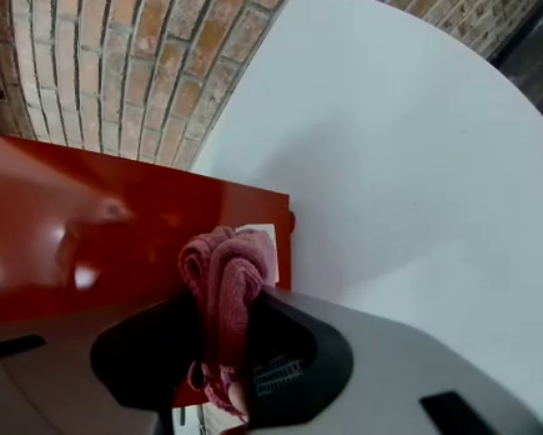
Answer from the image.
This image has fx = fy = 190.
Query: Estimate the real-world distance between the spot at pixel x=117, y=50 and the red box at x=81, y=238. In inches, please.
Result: 16.1 inches.
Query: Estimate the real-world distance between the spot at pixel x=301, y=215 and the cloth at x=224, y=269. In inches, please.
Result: 5.3 inches.
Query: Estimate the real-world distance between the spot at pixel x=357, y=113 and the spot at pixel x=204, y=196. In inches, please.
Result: 6.2 inches.
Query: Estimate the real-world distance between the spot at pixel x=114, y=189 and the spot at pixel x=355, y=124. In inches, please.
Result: 8.0 inches.
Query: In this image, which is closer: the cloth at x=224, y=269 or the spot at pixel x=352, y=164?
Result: The cloth at x=224, y=269.
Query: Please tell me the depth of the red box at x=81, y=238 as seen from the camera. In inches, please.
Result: 3.0 inches.
